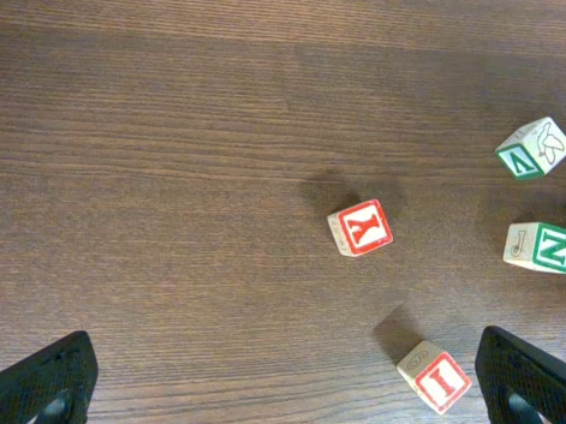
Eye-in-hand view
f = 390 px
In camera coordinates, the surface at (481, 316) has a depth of 0.287 m.
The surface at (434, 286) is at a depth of 0.286 m.
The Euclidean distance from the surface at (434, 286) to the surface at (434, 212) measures 0.055 m.
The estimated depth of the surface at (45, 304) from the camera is 0.261 m.
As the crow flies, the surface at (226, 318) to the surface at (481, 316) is 0.188 m.
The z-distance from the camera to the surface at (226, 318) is 0.270 m.
